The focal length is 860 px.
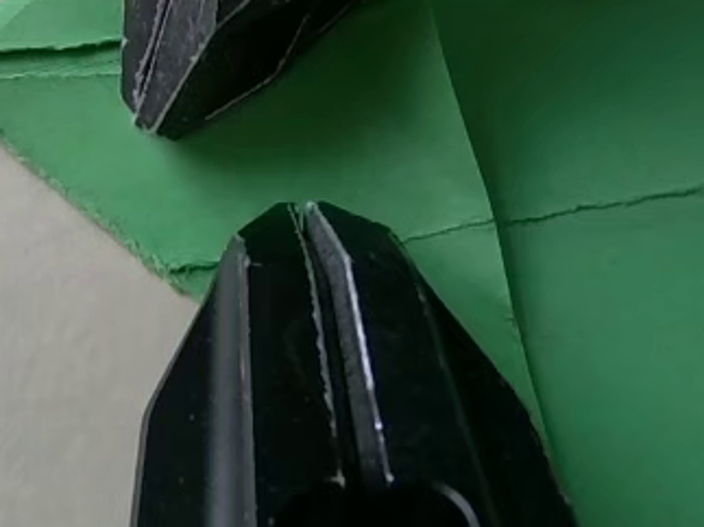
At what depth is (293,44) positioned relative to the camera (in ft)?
0.341

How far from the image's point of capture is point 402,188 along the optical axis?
109 mm

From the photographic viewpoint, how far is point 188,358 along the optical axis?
0.070 m

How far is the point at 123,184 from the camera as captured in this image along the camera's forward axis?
10.9 centimetres

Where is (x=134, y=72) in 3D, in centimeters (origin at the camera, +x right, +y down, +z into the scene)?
(-2.7, -2.4, 10.4)

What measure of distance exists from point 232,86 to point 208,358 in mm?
46

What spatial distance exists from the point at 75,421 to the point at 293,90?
0.165 ft

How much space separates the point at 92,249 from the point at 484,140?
52 mm

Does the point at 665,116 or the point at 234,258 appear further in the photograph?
the point at 665,116

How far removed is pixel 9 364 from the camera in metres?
0.100

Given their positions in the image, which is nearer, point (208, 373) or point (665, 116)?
point (208, 373)

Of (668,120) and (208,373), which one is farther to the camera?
(668,120)

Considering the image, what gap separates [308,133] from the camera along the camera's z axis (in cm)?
11.2

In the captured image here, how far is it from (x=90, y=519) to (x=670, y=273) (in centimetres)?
7.3

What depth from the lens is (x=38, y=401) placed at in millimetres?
99

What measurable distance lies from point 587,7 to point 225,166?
5.4cm

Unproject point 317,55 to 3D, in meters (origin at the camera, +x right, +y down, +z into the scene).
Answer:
(-0.005, -0.028, 0.115)

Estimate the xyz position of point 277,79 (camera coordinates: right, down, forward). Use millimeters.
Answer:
(-10, -24, 111)

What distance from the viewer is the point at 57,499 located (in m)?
0.095

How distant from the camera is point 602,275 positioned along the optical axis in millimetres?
107

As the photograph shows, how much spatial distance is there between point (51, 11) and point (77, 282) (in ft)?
0.133
